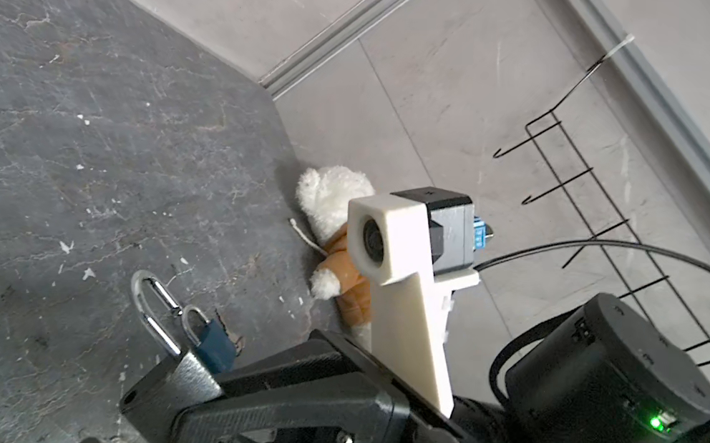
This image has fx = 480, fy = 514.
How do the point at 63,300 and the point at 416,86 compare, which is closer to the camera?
The point at 63,300

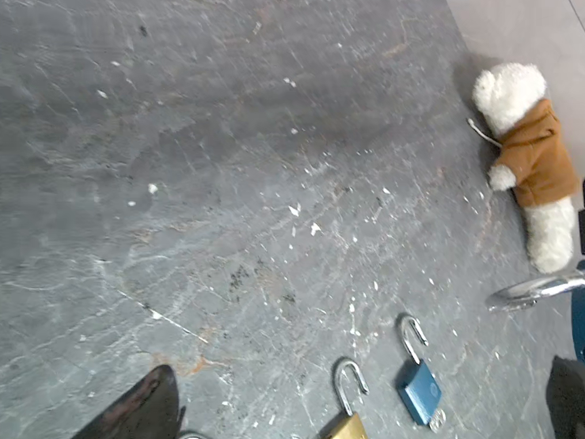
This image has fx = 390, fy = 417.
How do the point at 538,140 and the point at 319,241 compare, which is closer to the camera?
The point at 319,241

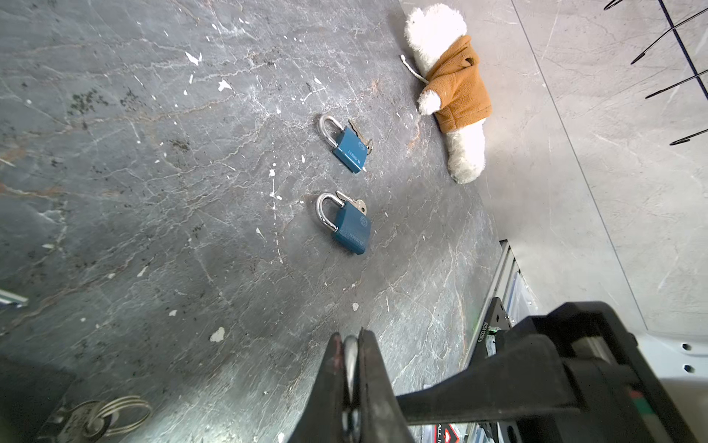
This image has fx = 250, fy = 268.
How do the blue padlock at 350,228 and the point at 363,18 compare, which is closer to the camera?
The blue padlock at 350,228

